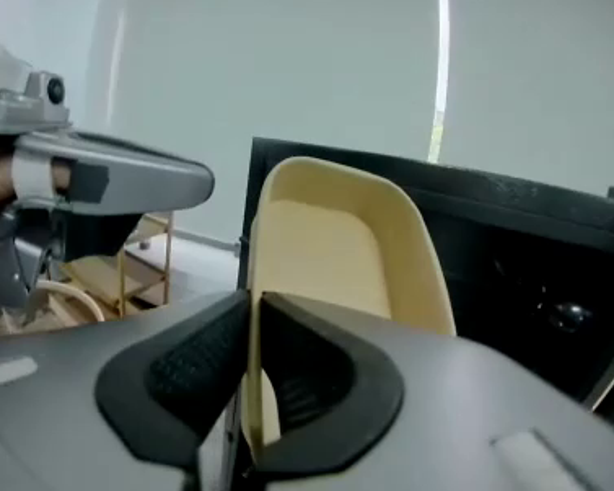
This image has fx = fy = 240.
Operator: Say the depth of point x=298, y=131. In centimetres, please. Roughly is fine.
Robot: 99
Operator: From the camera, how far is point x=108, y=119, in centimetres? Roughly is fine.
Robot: 100
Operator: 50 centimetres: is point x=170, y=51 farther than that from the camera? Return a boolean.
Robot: true
